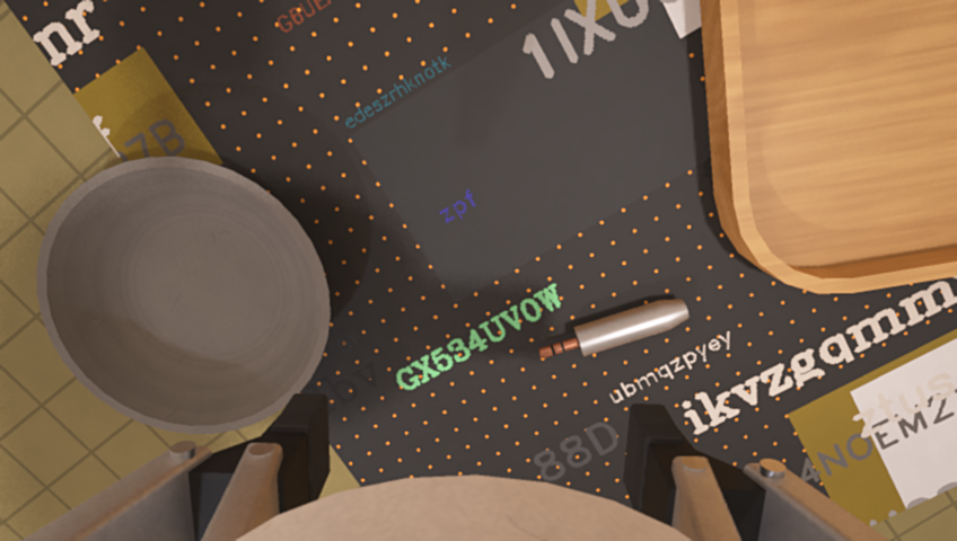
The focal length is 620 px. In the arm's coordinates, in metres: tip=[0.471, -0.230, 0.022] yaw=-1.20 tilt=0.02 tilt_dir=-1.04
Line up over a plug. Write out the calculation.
Plug: at (623, 328)
Where the gripper would land: (476, 334)
Offset right in the picture ≈ 0.049 m
Offset up in the picture ≈ 0.007 m
Picture right, in the arm's axes = (cos(yaw), sin(yaw)) = (cos(-1.20), sin(-1.20)) = (0.362, -0.932)
Picture up, in the arm's axes = (-sin(yaw), cos(yaw)) = (0.932, 0.362)
Move = offset right × picture right + offset up × picture up = 0.049 × (0.362, -0.932) + 0.007 × (0.932, 0.362) = (0.024, -0.043) m
Target = tip + move = (0.471, -0.230) + (0.024, -0.043) = (0.495, -0.273) m
Distance to move = √(0.024² + (-0.043)²) = 0.049 m
Lined up before the move (within 0.02 m)? 0.049 ≥ 0.02, so no
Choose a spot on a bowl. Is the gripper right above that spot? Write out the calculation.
Bowl: at (183, 295)
Where the gripper would land: (476, 334)
Offset right in the picture ≈ -0.099 m
Offset up in the picture ≈ 0.012 m
Picture right, in the arm's axes = (cos(yaw), sin(yaw)) = (cos(-1.20), sin(-1.20)) = (0.362, -0.932)
Picture up, in the arm's axes = (-sin(yaw), cos(yaw)) = (0.932, 0.362)
Move = offset right × picture right + offset up × picture up = -0.099 × (0.362, -0.932) + 0.012 × (0.932, 0.362) = (-0.025, 0.097) m
Target = tip + move = (0.471, -0.230) + (-0.025, 0.097) = (0.446, -0.133) m
Distance to move = √((-0.025)² + 0.097²) = 0.100 m
Lined up (within 0.02 m)? 0.100 ≥ 0.02, so no
